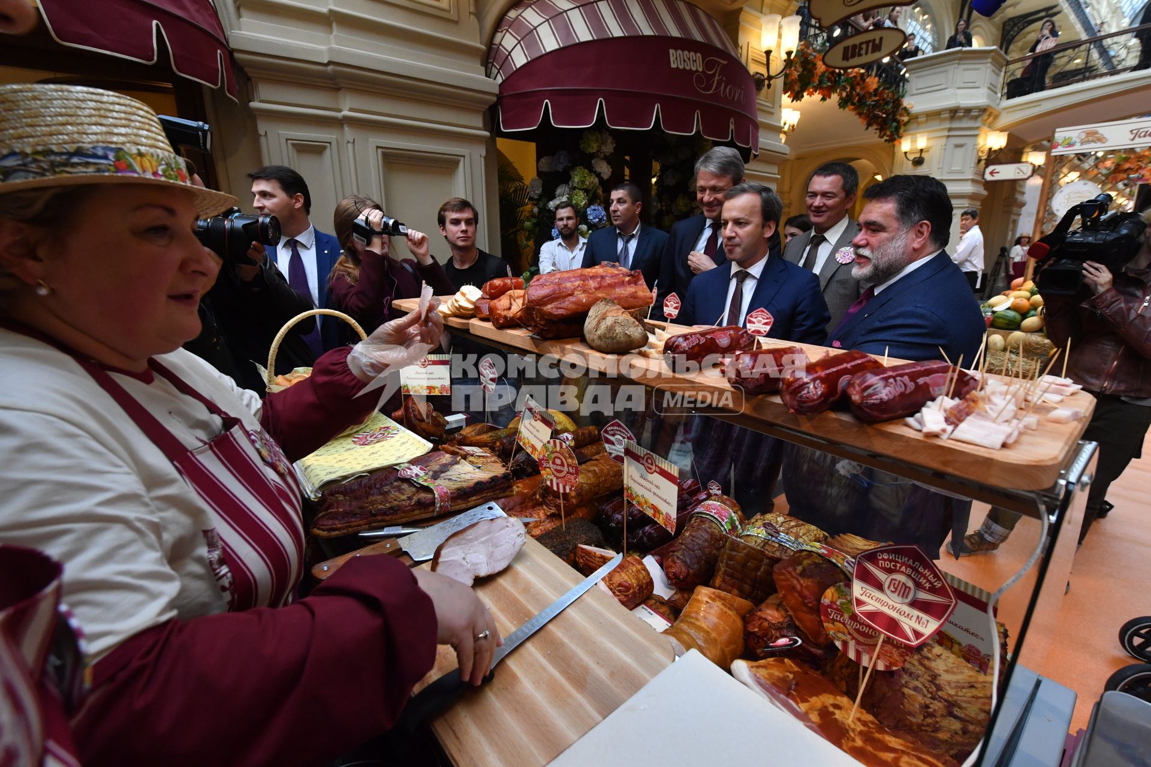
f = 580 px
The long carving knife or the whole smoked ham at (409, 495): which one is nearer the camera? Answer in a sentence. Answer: That would be the long carving knife.
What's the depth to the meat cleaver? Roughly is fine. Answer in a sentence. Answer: I'd estimate 1.03 m.
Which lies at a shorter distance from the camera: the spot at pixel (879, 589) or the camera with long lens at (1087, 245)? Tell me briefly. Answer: Looks like the spot at pixel (879, 589).
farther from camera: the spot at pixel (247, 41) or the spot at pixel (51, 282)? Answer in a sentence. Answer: That would be the spot at pixel (247, 41).
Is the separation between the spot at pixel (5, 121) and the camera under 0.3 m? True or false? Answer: false
